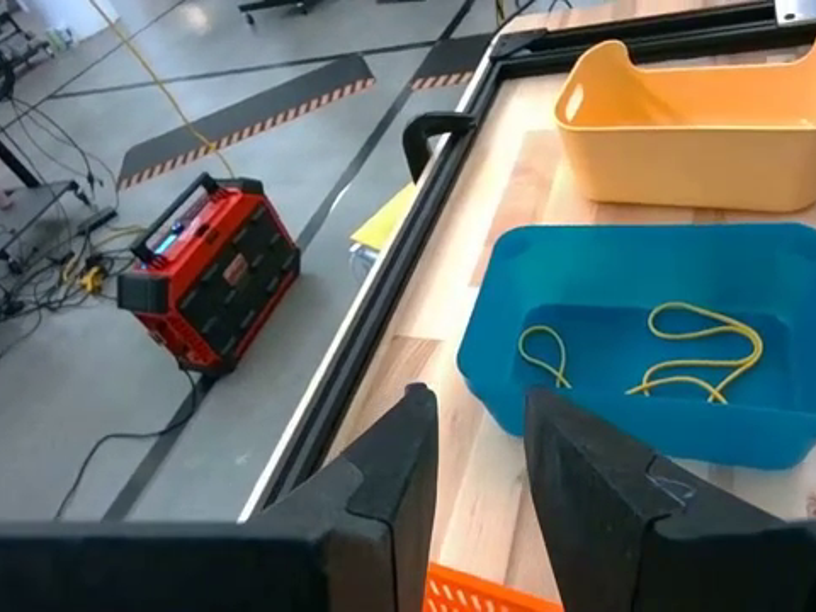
Operator: In this picture, the blue basket @ (580, 279) is left of the gripper or right?
Robot: Right.
Operator: Where does the yellow basket @ (719, 136) lie vertically with respect to the gripper's line of approach, according to the wrist camera (cm)? No need to be exact.
Robot: 4 cm up.
Operator: In the camera on the hand, the orange basket @ (447, 585) is how much up or down from the gripper center line (cm)? No need to be exact.
Robot: 14 cm down.
Operator: How far past the fingertips, in the pointing direction, is the orange basket @ (447, 585) (cm)? No need to be exact.
Robot: 9 cm.
Operator: Along the approach direction, how far must the gripper still advance to reach the yellow basket @ (719, 136) (cm)? No need to be exact.
Robot: 28 cm.
Operator: Along the gripper's forward direction, how far do the fingertips have left to the blue basket @ (580, 279) (cm)? No need to be exact.
Robot: 26 cm.
Operator: Which way should I jog the tool to line it up with the yellow basket @ (719, 136), left or right?
Robot: Right.
